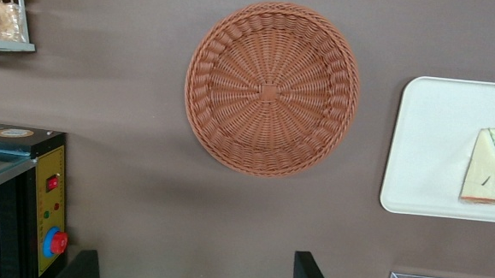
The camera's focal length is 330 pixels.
- If every pixel's y were replaced by height minus y, which side would the tray at (444, 111) land on, right or left?
= right
- Would the tray at (444, 111) sit on the right once the photo is rotated through 180 degrees?
= no
